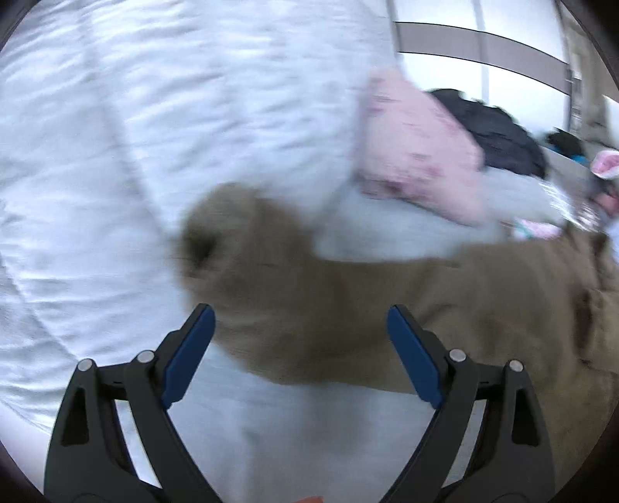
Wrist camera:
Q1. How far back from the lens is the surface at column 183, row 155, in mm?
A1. Somewhere near 201 mm.

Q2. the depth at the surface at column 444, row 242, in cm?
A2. 35.1 cm or so.

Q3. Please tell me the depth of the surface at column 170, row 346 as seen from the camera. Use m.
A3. The depth is 0.077 m.

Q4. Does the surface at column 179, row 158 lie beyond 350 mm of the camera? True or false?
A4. false

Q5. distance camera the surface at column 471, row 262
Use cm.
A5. Maybe 28.3 cm.

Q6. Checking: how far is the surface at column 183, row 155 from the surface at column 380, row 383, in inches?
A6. My estimate is 11.8 in.

